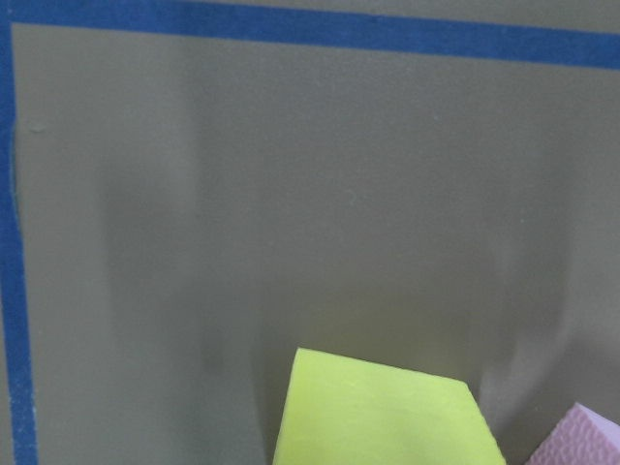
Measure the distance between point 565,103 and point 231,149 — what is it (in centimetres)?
10.5

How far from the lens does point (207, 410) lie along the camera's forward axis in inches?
6.61

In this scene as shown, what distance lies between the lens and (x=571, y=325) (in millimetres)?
154

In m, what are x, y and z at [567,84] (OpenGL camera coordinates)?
(0.078, 0.045, -0.136)

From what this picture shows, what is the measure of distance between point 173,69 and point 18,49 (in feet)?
0.165

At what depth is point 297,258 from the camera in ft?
0.501

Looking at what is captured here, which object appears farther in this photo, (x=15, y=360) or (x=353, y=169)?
(x=15, y=360)

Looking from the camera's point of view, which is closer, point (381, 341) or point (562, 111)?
point (562, 111)

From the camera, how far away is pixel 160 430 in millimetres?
171

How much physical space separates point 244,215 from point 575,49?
114mm

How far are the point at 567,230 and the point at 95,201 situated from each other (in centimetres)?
15.7

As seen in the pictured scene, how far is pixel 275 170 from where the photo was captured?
0.146 metres

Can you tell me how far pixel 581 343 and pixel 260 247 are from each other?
11.6 centimetres

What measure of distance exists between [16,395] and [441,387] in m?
0.159

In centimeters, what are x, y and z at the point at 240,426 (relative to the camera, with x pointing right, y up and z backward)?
(-2.6, -7.4, -16.9)

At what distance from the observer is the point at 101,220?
15.3cm

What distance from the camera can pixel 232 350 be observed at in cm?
16.2

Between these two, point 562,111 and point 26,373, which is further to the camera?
point 26,373

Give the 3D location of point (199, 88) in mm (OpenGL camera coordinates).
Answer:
(-35, 45, -141)

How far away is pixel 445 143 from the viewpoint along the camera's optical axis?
0.142m

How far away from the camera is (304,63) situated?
5.43 inches
